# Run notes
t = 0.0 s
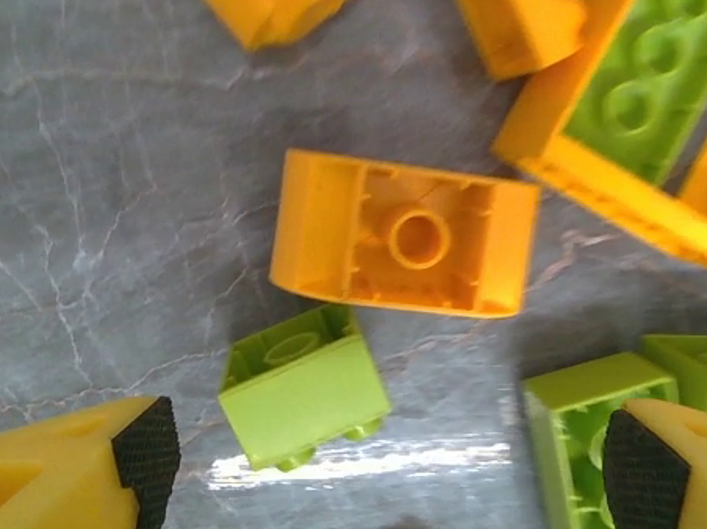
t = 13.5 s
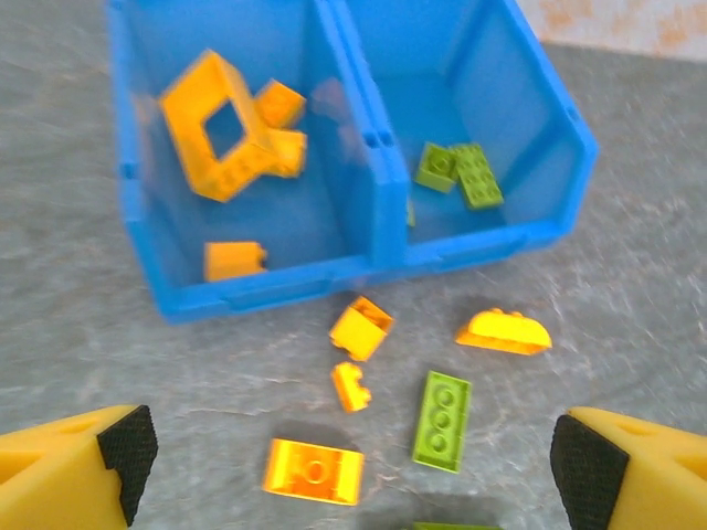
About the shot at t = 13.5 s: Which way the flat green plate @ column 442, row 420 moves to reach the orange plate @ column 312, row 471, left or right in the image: left.
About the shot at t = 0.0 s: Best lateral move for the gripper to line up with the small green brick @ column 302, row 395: left.
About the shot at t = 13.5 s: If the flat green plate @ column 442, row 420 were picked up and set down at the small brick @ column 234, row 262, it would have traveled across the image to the left.
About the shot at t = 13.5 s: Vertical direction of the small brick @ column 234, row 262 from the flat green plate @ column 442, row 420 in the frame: up
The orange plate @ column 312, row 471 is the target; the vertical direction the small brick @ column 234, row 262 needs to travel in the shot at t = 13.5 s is down.
